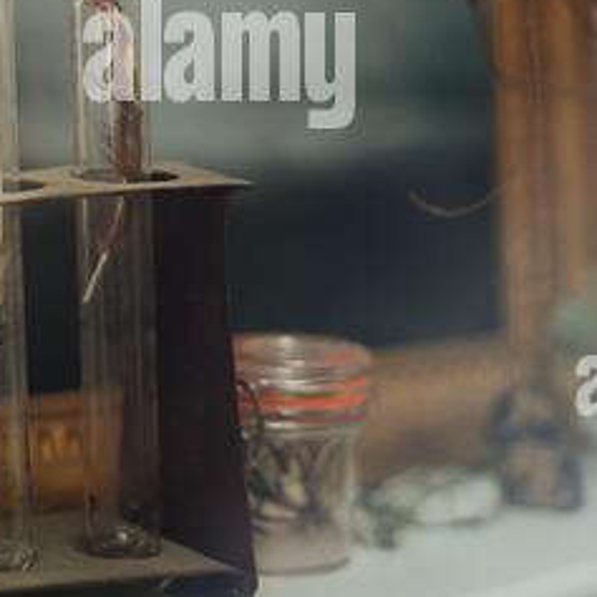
- What is the longest measurement of the glass jar? (Unit: millimeters)
= 92
- How far does the camera sit from the glass jar? (Unit: millimeters)
= 838
